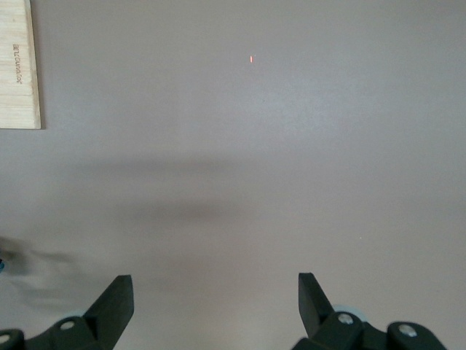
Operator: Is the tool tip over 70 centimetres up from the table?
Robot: no
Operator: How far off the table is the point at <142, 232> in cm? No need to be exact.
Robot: 0 centimetres
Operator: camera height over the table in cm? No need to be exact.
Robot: 56 centimetres
